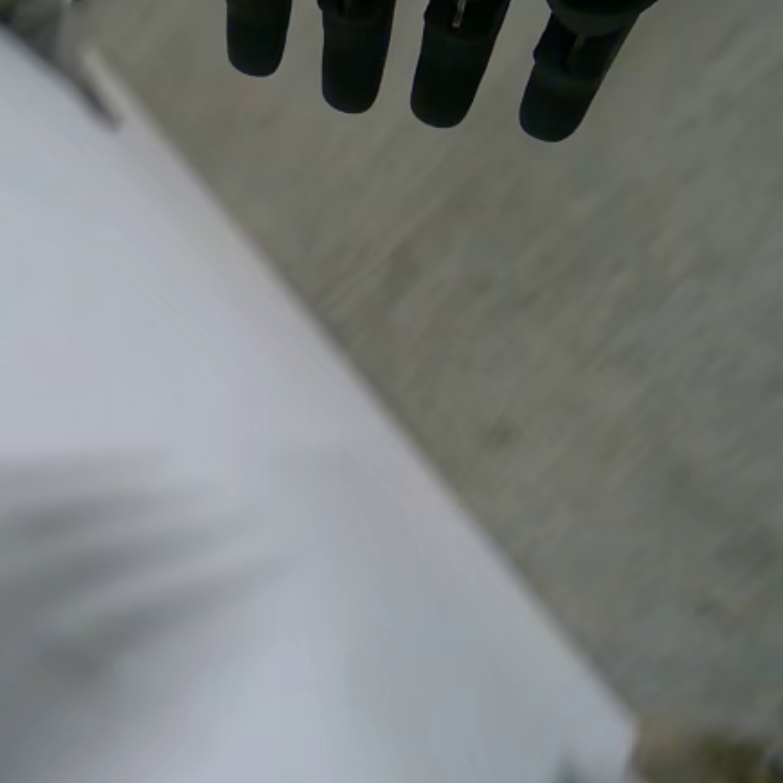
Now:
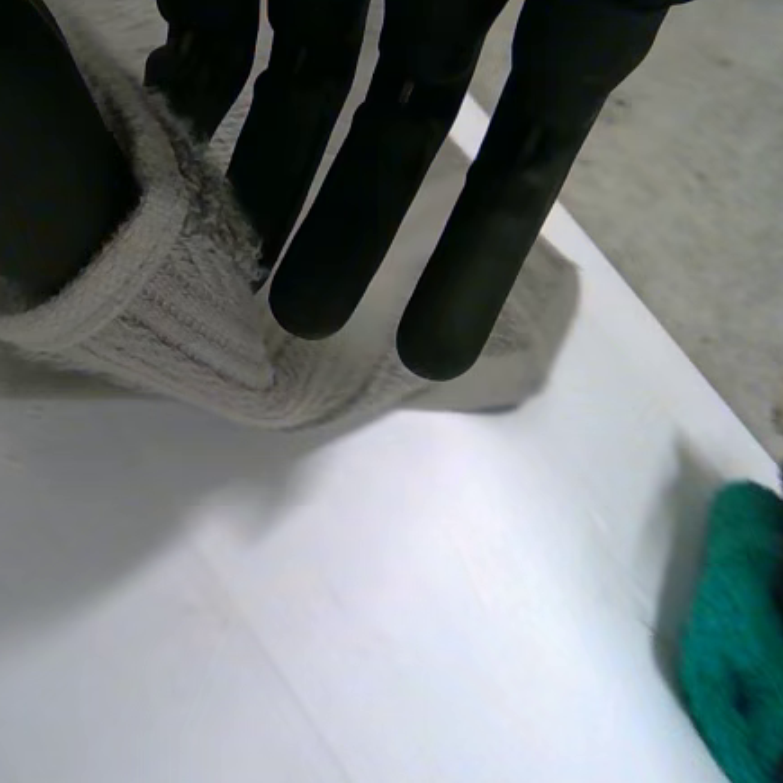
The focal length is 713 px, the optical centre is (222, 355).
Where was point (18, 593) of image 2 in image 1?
out of view
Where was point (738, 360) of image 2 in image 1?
[632, 672]
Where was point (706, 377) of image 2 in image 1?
[606, 687]
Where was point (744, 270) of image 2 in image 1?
[624, 586]
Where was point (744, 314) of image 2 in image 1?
[630, 627]
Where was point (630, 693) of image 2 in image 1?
out of view
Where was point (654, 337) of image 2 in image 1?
[551, 648]
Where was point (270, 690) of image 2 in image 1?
out of view
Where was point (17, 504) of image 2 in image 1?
out of view
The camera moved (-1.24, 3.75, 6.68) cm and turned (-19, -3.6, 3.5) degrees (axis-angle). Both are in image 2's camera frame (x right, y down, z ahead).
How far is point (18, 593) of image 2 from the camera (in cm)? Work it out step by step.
In image 1: out of view, so can't triangulate
Depth by eye ≈ 11.8 cm
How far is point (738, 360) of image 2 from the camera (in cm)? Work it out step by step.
In image 1: (632, 672)
Lens distortion: too large to triangulate
Depth by eye ≈ 54.0 cm
